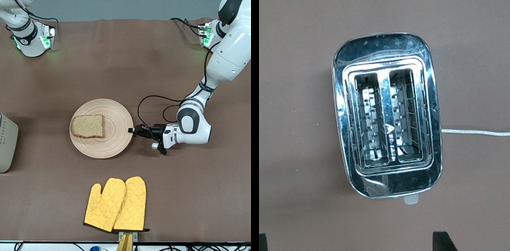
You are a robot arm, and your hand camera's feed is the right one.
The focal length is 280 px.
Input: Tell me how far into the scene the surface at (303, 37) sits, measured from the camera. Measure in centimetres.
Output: Looks like 58.0 cm.
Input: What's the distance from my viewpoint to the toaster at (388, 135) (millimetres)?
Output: Its depth is about 427 mm.
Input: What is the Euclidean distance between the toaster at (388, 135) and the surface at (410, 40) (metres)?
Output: 0.143 m
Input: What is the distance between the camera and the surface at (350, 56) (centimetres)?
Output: 41.1 cm, roughly.
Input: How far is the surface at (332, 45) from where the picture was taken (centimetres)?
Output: Its depth is about 58.5 cm.
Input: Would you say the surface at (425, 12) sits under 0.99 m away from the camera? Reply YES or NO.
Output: YES.
